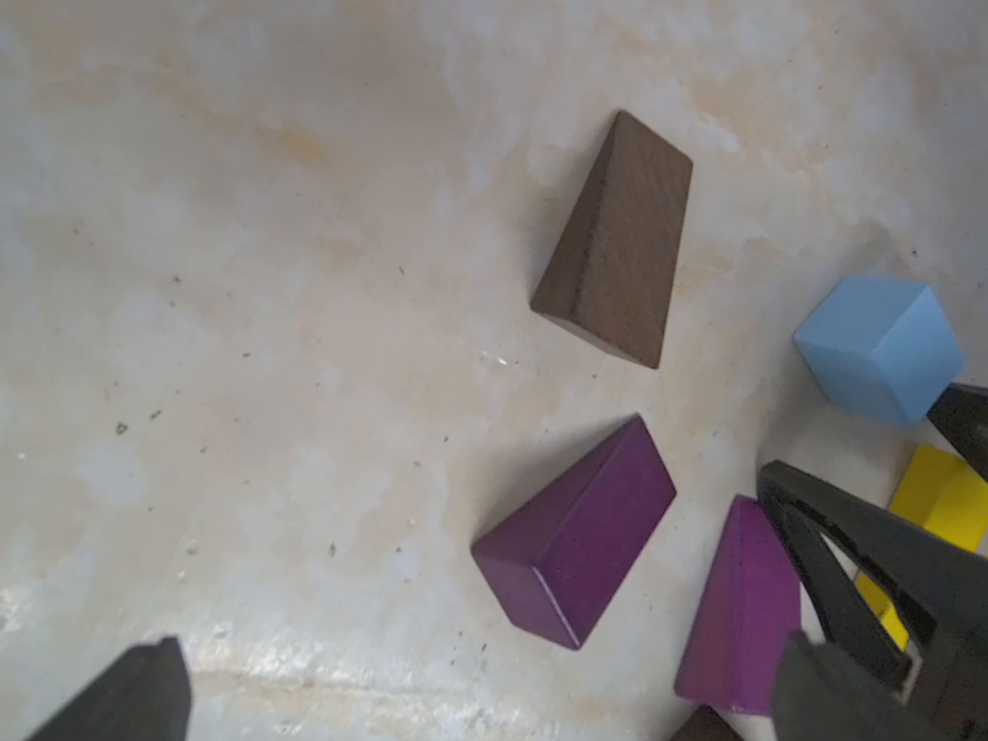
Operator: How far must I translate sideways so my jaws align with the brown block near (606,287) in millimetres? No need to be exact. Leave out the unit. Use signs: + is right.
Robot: 37
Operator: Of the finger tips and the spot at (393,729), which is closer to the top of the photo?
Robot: the finger tips
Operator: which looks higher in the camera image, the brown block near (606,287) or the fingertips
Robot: the brown block near (606,287)
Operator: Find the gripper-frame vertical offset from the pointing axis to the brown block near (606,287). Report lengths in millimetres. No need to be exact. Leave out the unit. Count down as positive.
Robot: -12
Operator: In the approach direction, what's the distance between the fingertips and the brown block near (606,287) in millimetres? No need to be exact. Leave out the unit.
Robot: 90
